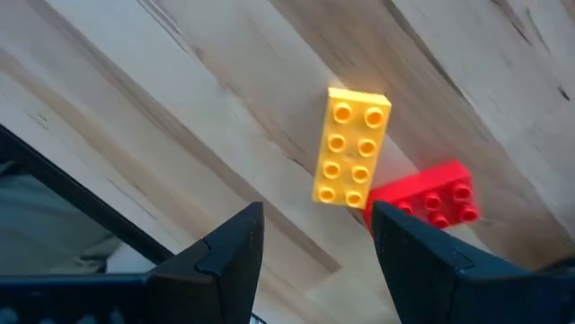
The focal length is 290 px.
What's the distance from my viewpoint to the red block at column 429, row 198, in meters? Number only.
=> 0.169
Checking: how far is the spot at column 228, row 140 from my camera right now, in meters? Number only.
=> 0.187
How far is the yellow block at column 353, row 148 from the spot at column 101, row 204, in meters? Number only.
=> 0.193
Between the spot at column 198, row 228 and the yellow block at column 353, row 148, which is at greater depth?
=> spot at column 198, row 228
